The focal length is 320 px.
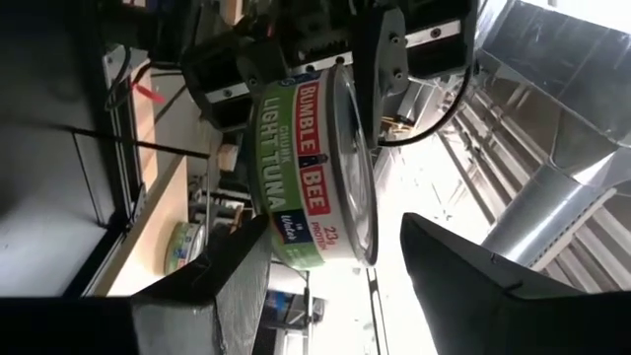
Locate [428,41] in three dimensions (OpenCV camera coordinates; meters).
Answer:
(0.074, -0.086, 0.208)

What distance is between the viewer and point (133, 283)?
34.2 cm

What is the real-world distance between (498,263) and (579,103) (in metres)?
1.890

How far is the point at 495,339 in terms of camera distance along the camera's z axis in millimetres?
62

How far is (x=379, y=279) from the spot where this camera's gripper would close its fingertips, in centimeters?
420.5

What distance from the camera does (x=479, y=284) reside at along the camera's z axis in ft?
0.215

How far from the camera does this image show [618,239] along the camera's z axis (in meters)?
1.716

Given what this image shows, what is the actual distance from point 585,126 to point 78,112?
1925 mm

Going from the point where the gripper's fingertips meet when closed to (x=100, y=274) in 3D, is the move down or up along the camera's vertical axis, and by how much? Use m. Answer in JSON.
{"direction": "down", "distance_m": 0.155}

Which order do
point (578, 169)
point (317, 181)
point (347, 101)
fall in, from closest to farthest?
point (317, 181) < point (347, 101) < point (578, 169)

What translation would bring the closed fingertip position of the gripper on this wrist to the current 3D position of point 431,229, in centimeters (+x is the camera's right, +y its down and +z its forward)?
(2.3, -0.3, -1.8)

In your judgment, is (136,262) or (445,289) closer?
(445,289)

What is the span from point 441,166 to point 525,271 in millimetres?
3908

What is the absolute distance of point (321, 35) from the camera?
200 millimetres

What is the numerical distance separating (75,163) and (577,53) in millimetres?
2112

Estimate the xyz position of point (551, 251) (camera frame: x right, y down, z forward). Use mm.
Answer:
(1411, 459, 1884)

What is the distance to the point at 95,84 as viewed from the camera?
1.473 ft

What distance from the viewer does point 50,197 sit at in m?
0.405

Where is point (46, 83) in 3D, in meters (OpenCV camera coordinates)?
(-0.305, -0.104, 0.362)

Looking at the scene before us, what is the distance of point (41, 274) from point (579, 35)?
7.426 feet

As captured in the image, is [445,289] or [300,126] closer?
[445,289]

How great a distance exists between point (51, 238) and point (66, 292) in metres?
0.115

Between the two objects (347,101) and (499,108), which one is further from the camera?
(499,108)

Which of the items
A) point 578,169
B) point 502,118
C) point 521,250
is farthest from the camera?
point 502,118

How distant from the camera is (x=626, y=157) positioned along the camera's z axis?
1.341 meters

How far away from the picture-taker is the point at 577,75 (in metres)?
1.549

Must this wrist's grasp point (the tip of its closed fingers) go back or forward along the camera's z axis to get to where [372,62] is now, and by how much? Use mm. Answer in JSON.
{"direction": "forward", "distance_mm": 55}
